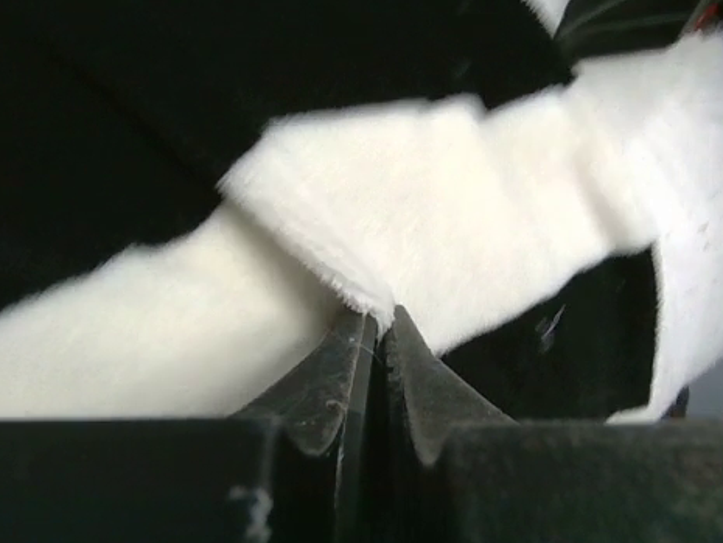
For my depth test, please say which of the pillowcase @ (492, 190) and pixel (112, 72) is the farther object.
the pillowcase @ (492, 190)
